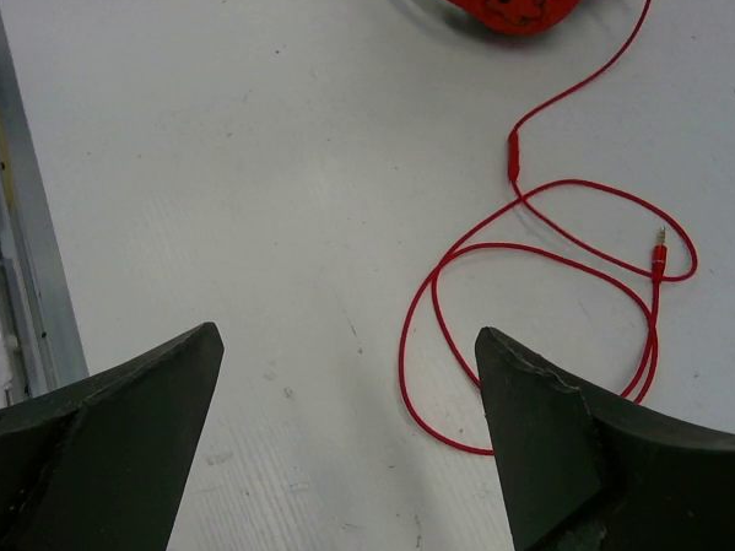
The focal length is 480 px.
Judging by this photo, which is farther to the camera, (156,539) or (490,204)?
(490,204)

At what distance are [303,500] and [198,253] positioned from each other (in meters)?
0.17

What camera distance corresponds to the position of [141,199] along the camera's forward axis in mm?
330

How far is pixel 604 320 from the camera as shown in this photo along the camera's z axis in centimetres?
28.5

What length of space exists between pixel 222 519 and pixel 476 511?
135 mm

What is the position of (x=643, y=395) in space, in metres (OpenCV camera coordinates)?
(0.154, 0.067, 0.264)

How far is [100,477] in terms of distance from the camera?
8.2cm

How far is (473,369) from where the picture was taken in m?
0.28

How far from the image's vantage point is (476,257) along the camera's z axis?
304 mm

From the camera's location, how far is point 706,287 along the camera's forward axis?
0.29 metres

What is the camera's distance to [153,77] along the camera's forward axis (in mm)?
370

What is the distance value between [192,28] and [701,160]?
0.39 meters

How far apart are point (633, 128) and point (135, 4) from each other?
15.89 inches

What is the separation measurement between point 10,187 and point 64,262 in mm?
83

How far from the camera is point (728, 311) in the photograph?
28.5cm

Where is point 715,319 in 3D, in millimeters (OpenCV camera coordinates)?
(208, 26, 283)

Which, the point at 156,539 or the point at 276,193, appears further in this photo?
the point at 276,193

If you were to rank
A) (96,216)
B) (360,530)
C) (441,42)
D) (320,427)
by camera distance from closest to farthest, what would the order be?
(360,530) < (320,427) < (96,216) < (441,42)

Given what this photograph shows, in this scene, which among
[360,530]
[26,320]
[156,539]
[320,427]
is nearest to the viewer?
[156,539]

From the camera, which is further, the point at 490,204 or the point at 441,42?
the point at 441,42

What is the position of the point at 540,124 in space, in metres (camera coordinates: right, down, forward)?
(0.122, -0.106, 0.339)

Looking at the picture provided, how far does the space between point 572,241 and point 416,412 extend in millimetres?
147

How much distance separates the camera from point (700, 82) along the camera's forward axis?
347 millimetres
